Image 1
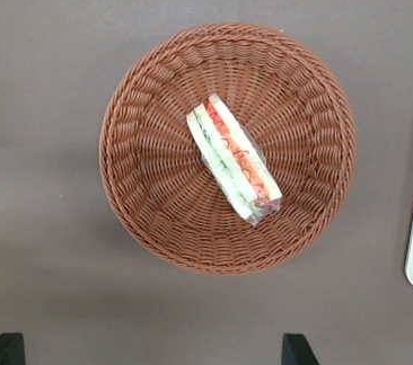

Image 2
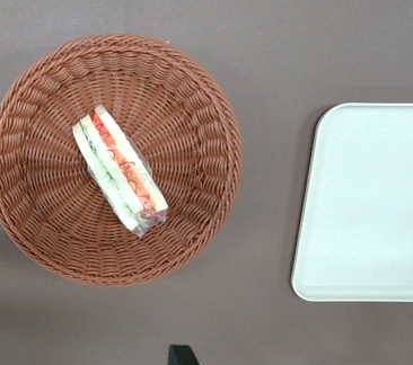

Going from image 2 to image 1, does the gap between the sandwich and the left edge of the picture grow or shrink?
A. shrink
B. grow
B.
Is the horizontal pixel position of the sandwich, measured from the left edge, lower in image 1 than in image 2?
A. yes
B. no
B.
